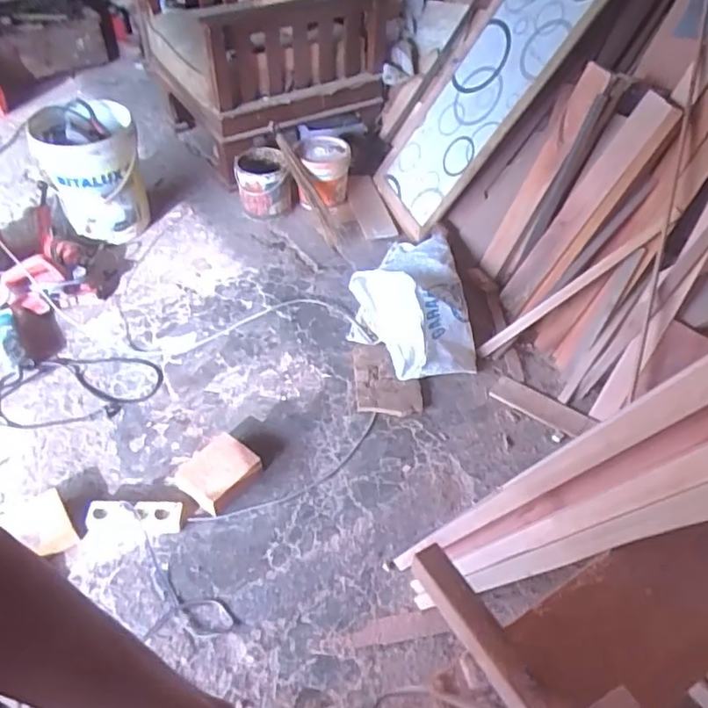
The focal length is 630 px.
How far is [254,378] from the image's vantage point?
5.549 ft

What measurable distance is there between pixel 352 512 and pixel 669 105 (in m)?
1.254

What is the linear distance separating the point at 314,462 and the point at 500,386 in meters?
0.550

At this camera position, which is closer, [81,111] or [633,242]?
[633,242]

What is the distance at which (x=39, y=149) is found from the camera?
5.999ft

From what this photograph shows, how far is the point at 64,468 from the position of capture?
1.493 meters

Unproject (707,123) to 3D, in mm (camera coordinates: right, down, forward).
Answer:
(880, -574, 1556)

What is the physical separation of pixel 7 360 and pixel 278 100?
1.193 m

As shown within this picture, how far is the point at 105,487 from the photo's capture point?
1463 millimetres

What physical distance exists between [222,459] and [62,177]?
1.015 m

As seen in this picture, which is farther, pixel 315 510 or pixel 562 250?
pixel 562 250

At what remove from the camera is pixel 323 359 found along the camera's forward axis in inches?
68.39

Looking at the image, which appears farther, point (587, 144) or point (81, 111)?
point (81, 111)

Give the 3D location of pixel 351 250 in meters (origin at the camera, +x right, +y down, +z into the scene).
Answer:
(-0.007, -0.341, 2.063)

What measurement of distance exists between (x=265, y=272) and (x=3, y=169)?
3.486 feet

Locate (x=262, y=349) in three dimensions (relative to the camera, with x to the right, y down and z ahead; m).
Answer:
(-0.258, -0.014, 1.756)

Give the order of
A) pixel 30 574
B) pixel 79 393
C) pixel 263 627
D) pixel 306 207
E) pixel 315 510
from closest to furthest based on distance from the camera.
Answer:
pixel 30 574 < pixel 263 627 < pixel 315 510 < pixel 79 393 < pixel 306 207

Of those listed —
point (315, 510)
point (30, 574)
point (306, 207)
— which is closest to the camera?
point (30, 574)

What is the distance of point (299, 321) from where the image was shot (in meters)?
1.828

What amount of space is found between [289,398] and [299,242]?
65.1cm

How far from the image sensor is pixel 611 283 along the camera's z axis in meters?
1.659

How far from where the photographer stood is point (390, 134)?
2330 mm

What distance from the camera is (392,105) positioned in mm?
2327
